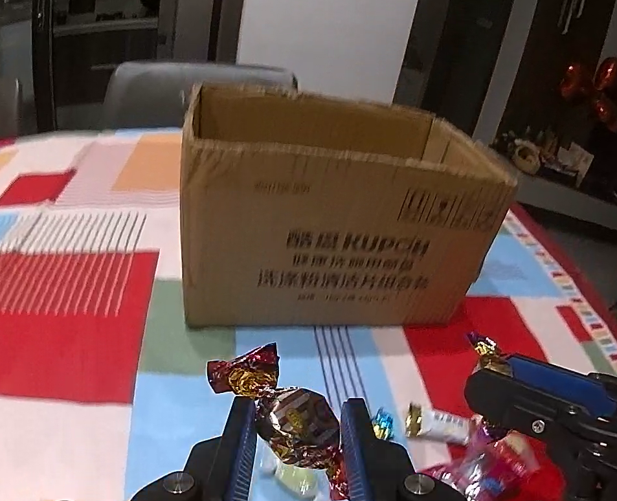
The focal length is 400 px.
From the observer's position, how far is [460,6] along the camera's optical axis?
2.74 meters

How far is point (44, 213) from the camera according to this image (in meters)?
0.39

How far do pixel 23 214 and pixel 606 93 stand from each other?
3.13m

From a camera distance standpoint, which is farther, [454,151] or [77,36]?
[77,36]

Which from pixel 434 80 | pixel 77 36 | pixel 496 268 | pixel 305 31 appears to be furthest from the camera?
pixel 434 80

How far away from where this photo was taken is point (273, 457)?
215 mm

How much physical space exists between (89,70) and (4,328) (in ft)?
11.05

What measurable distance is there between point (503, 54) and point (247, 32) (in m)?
1.95

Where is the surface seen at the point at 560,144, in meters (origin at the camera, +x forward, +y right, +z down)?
(2.341, 1.767, -0.811)

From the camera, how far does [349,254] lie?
0.27m

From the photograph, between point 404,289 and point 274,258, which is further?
point 404,289

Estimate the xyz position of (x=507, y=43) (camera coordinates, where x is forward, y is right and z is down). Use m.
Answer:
(2.200, 1.335, -1.452)

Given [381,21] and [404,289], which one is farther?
[381,21]

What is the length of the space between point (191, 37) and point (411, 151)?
1308mm

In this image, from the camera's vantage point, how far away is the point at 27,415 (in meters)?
0.20

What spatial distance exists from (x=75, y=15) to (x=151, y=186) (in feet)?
12.07

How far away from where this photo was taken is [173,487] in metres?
0.07

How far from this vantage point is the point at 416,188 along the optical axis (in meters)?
0.25

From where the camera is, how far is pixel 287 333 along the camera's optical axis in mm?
307

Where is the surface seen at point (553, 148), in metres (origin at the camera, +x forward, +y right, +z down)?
(2.345, 1.699, -0.771)

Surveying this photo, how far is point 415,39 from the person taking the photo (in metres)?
3.17

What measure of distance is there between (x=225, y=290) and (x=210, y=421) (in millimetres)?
90

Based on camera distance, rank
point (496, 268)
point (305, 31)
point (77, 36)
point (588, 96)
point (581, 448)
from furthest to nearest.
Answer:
point (77, 36) > point (588, 96) > point (305, 31) > point (496, 268) > point (581, 448)
